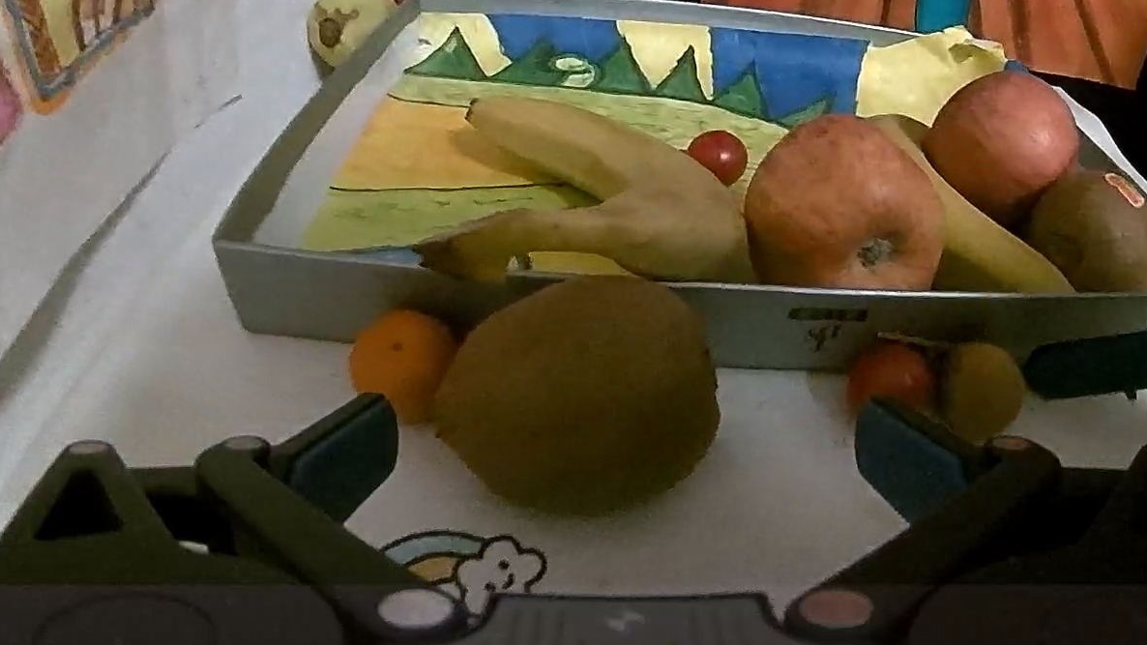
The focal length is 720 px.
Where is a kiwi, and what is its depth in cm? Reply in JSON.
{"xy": [579, 400], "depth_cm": 14.9}
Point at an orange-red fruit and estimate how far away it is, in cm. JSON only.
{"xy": [1004, 138], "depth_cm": 24.3}
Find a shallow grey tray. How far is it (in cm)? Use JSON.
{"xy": [283, 291], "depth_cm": 19.4}
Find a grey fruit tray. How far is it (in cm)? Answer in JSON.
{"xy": [708, 64], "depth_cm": 39.4}
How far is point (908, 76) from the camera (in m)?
0.392
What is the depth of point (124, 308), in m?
0.200
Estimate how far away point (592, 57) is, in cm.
39.1
